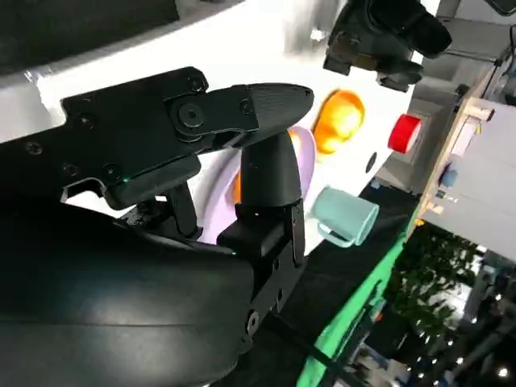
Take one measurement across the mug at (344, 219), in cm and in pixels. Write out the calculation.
Physical size: about 11.3 cm
Endpoints: (313, 207), (370, 230)
Size in the image = sqrt((370 - 313)^2 + (230 - 207)^2) = 61 px
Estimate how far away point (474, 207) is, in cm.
221.1
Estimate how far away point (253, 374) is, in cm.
81.8
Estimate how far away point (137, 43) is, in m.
0.189
